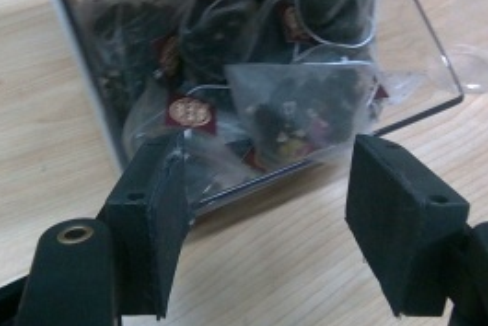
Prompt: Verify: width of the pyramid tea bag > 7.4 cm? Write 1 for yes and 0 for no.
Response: 0

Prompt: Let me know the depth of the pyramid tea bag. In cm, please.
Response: 14.6 cm

